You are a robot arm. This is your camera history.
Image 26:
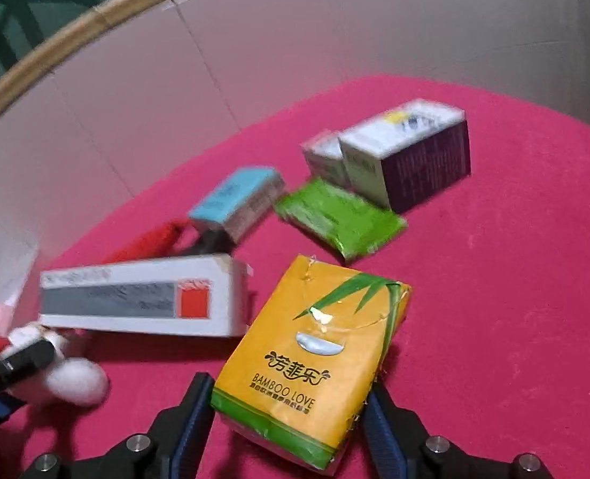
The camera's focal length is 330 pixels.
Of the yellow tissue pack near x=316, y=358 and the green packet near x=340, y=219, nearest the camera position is the yellow tissue pack.
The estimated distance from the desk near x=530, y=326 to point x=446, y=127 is 131 millimetres.
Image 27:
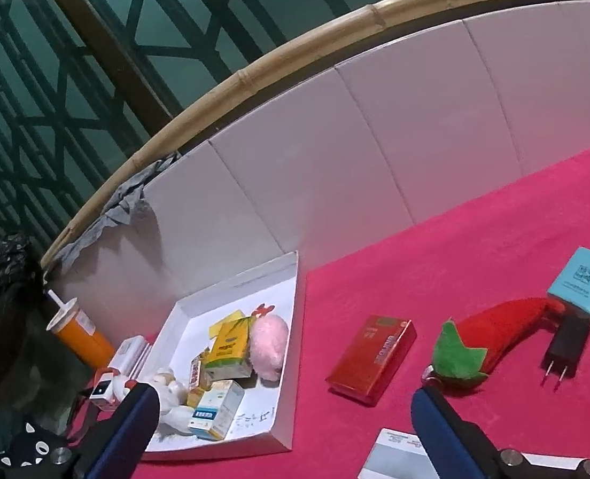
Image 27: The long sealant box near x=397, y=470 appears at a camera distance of 167 millimetres.
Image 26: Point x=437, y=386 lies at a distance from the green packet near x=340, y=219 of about 124 millimetres.
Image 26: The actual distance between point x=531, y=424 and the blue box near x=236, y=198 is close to 244 millimetres.
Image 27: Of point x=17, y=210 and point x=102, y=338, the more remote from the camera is point x=17, y=210.
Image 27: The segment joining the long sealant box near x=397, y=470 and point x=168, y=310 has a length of 519 millimetres.
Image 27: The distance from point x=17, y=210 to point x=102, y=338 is 612 millimetres.
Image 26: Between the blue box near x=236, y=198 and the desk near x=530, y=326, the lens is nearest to the desk.
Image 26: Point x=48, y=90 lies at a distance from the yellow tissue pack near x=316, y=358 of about 504 millimetres.
